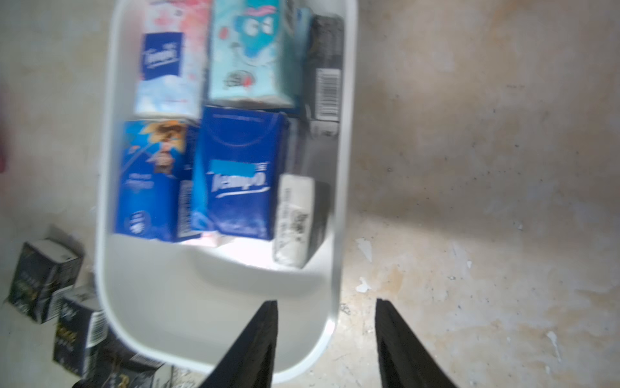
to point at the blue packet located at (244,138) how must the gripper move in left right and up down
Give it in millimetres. left 45 mm, up 56 mm
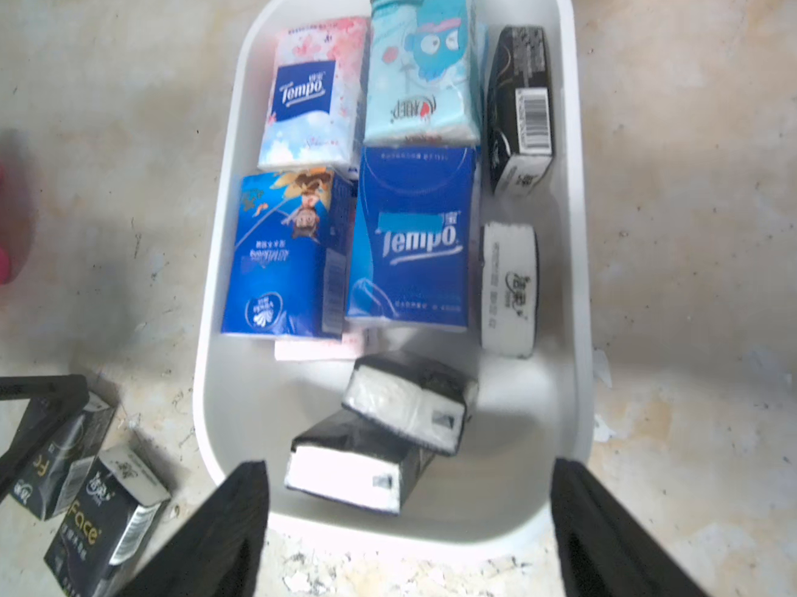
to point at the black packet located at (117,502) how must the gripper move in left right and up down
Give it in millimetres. left 151 mm, down 125 mm
